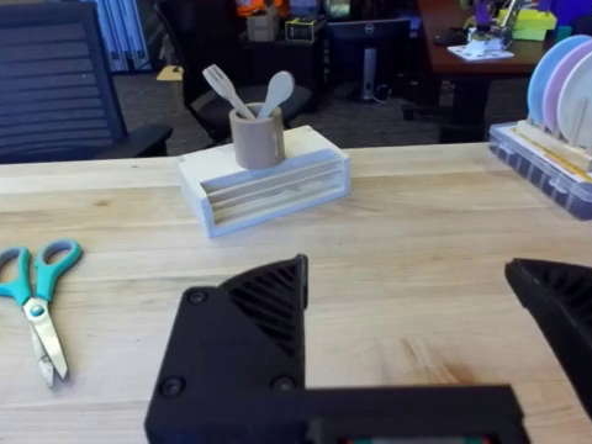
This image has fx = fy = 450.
Question: From the camera, how far is the spot at pixel x=11, y=117? Measure in meters. Roughly is fine.
Answer: 1.03 m.

Question: I want to know how far the spot at pixel x=540, y=395 is from the camera. Measure in meters. Roughly is fine.
Answer: 0.32 m.

Question: What's the distance between the spot at pixel x=540, y=395 and the spot at pixel x=294, y=20? Measure in meters. Roughly is fine.
Answer: 2.58 m.

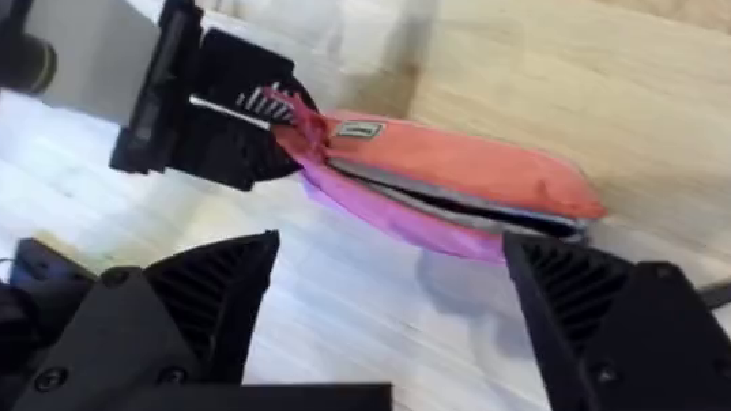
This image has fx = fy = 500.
Question: From the camera, how far is the spot at pixel x=460, y=74? Measure in meters. Roughly is fine.
Answer: 0.38 m.

Question: I want to know how far the spot at pixel x=323, y=227 is from the camera. Measure in meters. Roughly is fine.
Answer: 0.43 m.

Question: What's the distance between the spot at pixel x=460, y=74 and the spot at pixel x=468, y=29? Measure in meters. Roughly is fine.
Answer: 0.03 m.

